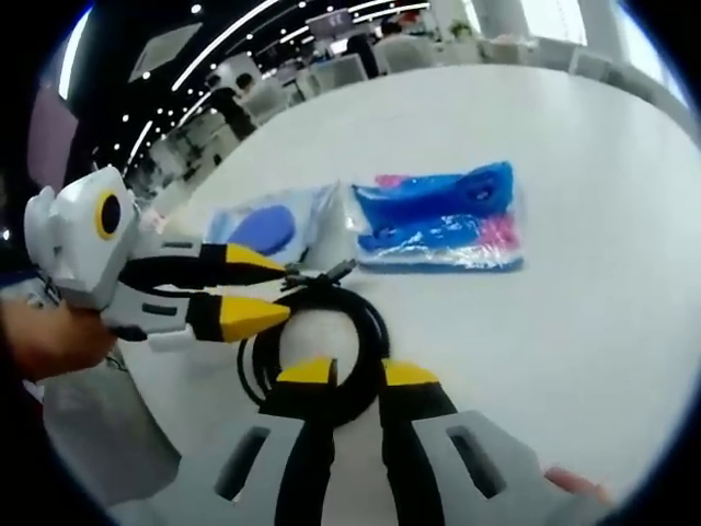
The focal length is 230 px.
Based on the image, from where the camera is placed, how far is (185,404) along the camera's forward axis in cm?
15.9

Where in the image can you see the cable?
[375,320]

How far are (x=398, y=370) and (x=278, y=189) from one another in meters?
0.332

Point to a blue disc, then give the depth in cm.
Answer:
(263,225), 27.1 cm

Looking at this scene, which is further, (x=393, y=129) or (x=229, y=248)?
(x=393, y=129)

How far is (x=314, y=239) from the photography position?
201mm

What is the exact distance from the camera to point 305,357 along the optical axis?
158 millimetres

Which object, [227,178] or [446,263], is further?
[227,178]

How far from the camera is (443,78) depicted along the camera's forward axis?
51.1cm

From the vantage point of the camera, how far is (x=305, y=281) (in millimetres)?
181

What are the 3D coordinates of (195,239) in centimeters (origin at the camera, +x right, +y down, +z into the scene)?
(-12.5, -1.5, 15.0)

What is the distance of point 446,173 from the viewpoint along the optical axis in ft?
0.731

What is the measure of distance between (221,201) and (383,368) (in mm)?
501

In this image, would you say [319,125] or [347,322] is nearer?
[347,322]

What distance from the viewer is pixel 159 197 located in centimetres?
143.6

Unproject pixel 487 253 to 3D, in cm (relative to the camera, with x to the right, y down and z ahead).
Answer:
(9.5, -0.4, 14.8)

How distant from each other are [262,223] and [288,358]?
0.179 m

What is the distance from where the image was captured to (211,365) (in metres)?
0.181

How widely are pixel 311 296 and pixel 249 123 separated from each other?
3.624m
